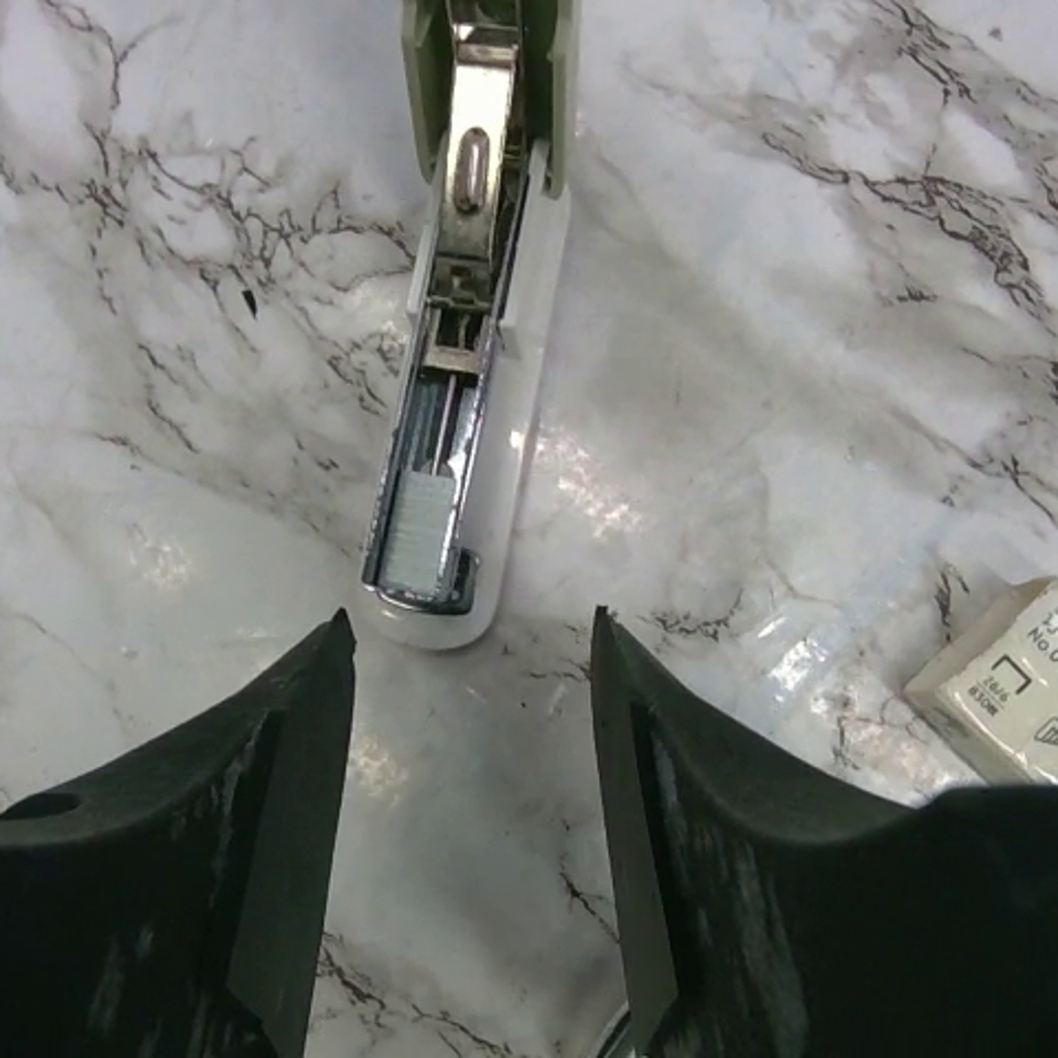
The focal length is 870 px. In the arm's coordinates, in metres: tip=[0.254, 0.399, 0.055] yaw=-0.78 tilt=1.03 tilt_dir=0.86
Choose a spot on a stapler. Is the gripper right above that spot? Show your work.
Stapler: pixel (492, 65)
Where the gripper would land: (496, 652)
Gap right in the image ≈ 0.006 m
Gap up in the image ≈ 0.099 m
Image right, in the arm's axes = (cos(yaw), sin(yaw)) = (cos(-0.78), sin(-0.78)) = (0.711, -0.703)
Image up, in the arm's axes = (-sin(yaw), cos(yaw)) = (0.703, 0.711)
Move = gap right × image right + gap up × image up = 0.006 × (0.711, -0.703) + 0.099 × (0.703, 0.711) = (0.074, 0.066) m
Goal = tip + move = (0.254, 0.399) + (0.074, 0.066) = (0.328, 0.465) m
Length of the move = √(0.074² + 0.066²) = 0.099 m
Lined up (within 0.02 m)? 0.099 ≥ 0.02, so no
